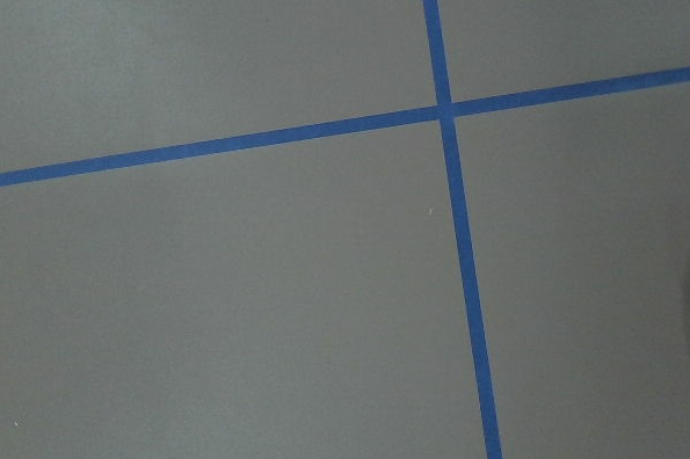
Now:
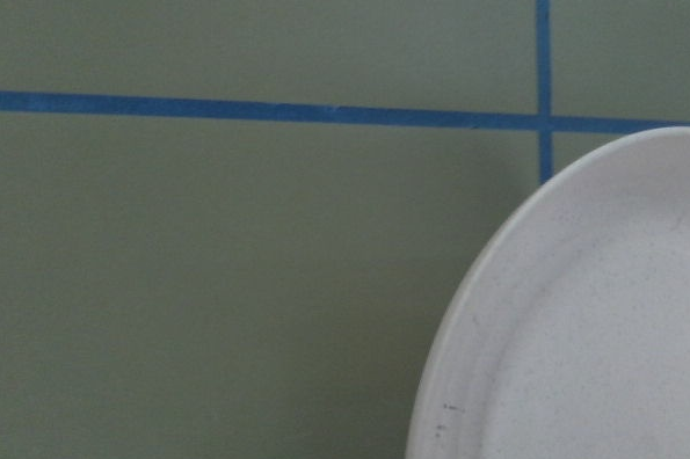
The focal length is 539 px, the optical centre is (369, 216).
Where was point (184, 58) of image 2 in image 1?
out of view
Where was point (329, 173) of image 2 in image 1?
out of view
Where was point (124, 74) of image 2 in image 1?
[677, 50]
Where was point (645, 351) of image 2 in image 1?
out of view
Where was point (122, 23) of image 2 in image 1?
[668, 11]
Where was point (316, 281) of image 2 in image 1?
out of view
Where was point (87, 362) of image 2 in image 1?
[685, 273]
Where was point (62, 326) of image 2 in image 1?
[663, 247]
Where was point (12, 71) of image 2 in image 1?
[597, 64]
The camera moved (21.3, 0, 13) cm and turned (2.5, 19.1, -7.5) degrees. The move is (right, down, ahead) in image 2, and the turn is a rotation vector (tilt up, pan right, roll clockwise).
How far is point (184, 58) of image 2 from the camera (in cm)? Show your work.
In image 1: out of view, so can't triangulate
Depth by eye ≈ 28.6 cm
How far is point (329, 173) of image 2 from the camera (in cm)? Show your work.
In image 1: out of view, so can't triangulate
Depth by eye ≈ 30.2 cm
